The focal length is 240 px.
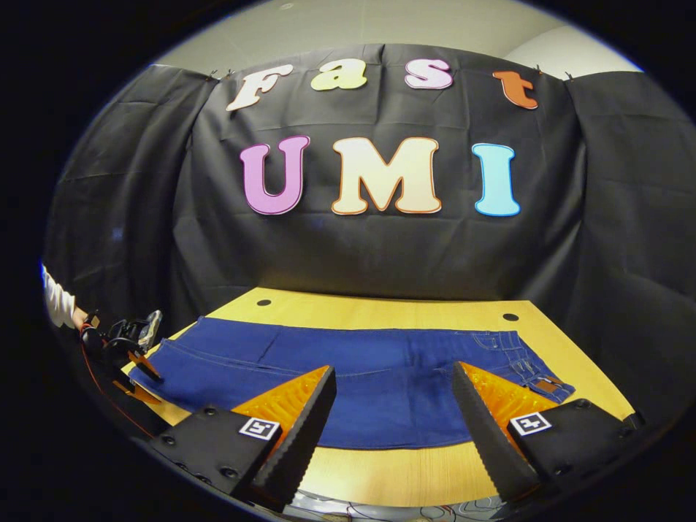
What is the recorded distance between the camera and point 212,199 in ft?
2.709

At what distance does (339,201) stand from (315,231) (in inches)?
5.40

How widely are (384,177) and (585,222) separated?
0.805 meters

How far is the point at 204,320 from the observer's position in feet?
2.087

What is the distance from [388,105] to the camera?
0.660 m

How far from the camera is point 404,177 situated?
0.686 metres

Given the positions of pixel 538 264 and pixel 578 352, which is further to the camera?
pixel 538 264

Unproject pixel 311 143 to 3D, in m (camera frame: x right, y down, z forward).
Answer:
(-0.150, -0.468, 0.731)

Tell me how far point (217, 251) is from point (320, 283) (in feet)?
1.578

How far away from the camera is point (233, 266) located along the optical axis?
0.900 m

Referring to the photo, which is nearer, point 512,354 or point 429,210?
point 512,354

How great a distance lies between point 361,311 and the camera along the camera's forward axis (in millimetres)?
706

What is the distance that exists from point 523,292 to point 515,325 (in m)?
0.246

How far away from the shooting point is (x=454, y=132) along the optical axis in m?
0.628

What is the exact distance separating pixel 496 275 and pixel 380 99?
0.845 metres

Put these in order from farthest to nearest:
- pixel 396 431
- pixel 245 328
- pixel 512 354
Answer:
pixel 245 328
pixel 512 354
pixel 396 431

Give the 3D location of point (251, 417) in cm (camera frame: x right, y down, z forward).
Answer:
(-5.0, 7.9, 7.8)

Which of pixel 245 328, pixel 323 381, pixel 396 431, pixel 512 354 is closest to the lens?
pixel 323 381

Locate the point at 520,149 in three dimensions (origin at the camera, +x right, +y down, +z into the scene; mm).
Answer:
(587, -473, 577)

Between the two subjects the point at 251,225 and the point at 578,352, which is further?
the point at 251,225

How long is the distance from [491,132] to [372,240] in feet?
2.052

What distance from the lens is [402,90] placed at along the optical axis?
63.8 cm

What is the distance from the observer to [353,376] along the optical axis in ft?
1.336
